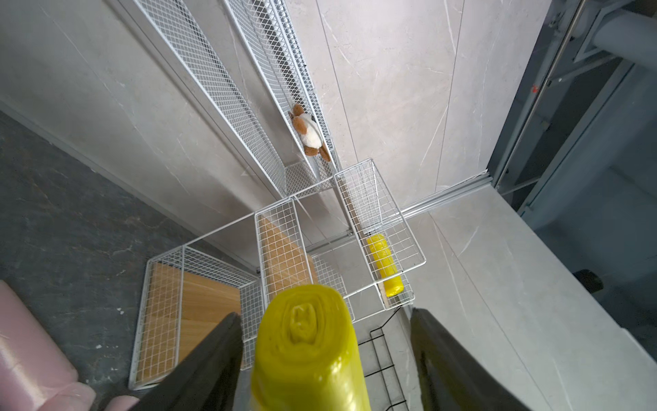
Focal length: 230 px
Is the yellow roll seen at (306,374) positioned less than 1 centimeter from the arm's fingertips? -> No
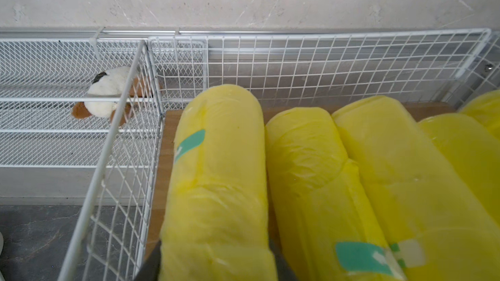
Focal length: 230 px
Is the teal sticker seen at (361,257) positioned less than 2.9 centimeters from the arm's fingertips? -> No
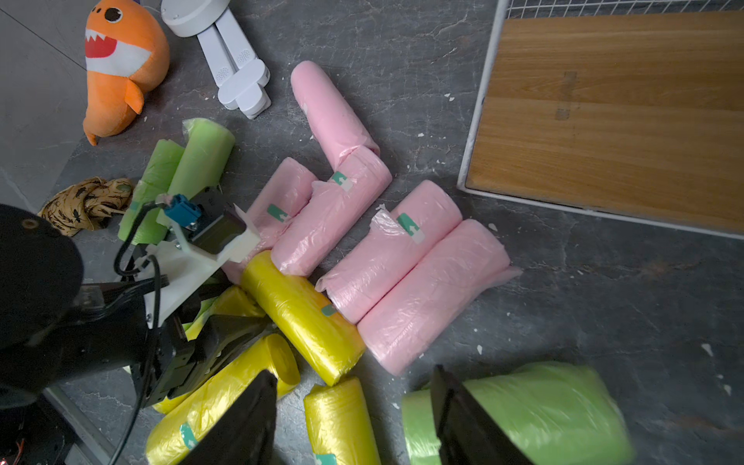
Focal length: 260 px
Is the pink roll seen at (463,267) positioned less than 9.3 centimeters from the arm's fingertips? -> No
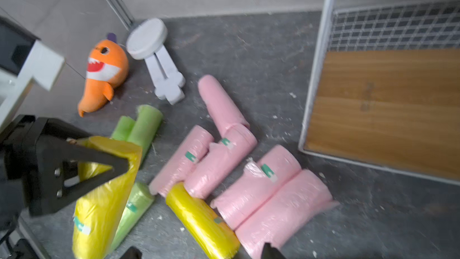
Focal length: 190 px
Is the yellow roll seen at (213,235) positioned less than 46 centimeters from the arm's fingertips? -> Yes
